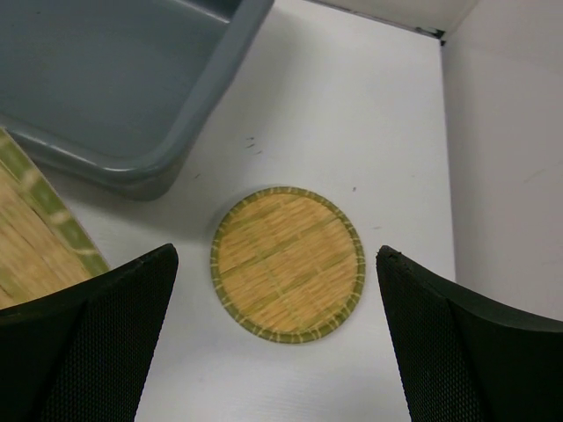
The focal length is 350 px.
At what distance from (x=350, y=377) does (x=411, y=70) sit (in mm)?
469

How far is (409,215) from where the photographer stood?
0.463 m

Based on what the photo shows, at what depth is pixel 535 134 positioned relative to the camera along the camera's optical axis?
403 mm

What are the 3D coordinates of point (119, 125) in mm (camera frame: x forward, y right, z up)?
(414, -205, 101)

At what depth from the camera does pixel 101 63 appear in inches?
17.25

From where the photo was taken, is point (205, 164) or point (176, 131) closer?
point (176, 131)

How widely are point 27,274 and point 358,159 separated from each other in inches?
15.59

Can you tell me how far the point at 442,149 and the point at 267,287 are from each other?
33.5cm

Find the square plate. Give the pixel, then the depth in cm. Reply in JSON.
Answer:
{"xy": [40, 237], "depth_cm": 15.9}

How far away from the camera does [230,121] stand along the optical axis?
455 mm

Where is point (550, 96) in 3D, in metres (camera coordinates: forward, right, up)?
(0.393, 0.300, 0.129)

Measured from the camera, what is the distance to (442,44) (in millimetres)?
641

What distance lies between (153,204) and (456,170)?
430 millimetres

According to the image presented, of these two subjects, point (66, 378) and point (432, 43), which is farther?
point (432, 43)

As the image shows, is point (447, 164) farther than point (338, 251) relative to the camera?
Yes

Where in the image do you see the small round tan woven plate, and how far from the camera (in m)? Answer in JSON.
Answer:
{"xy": [288, 263], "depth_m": 0.396}

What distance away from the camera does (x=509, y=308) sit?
0.270 feet

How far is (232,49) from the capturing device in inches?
12.28

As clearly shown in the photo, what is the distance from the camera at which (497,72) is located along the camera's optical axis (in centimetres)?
48.8
